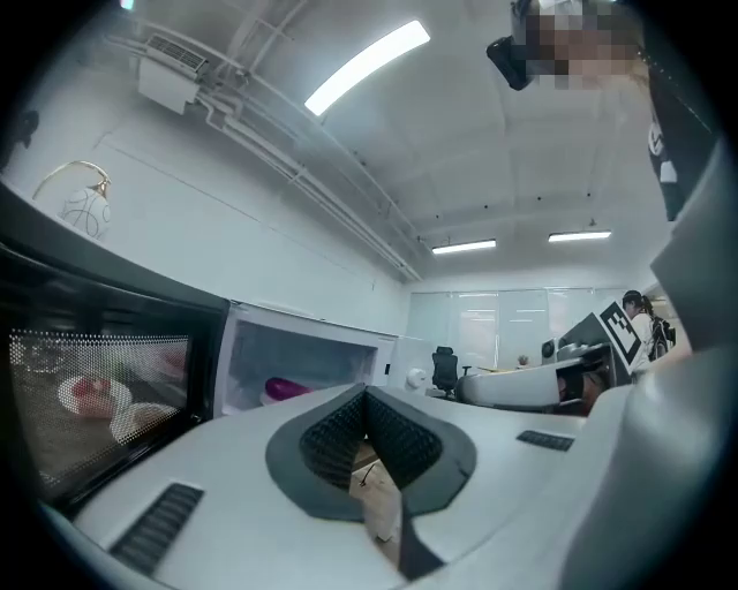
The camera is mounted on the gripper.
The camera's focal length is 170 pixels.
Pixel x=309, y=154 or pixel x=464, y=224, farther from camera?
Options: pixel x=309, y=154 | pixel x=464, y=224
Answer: pixel x=464, y=224
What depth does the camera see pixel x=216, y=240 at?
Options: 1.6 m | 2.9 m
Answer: 1.6 m
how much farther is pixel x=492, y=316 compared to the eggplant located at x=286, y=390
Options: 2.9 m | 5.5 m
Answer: 2.9 m
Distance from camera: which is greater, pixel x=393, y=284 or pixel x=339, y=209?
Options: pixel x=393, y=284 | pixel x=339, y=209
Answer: pixel x=393, y=284
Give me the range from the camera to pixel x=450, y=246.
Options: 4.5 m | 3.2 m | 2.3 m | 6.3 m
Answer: 3.2 m
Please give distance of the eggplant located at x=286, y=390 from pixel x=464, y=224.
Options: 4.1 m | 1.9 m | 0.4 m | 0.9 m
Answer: 4.1 m
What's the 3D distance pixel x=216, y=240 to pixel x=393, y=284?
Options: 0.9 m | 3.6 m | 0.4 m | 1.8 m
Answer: 3.6 m
